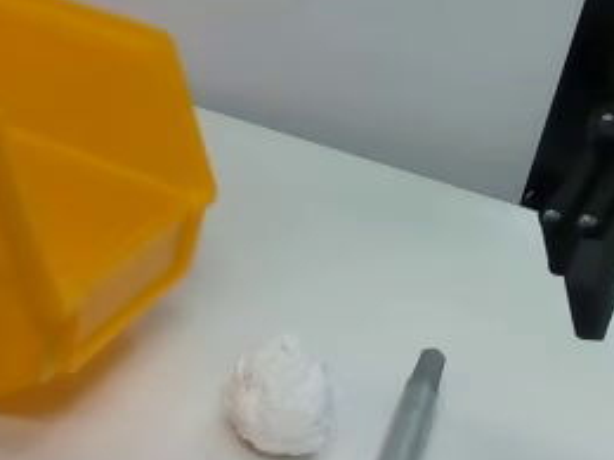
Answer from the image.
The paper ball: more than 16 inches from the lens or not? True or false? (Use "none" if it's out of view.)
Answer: True
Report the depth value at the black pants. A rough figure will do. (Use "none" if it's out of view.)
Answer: none
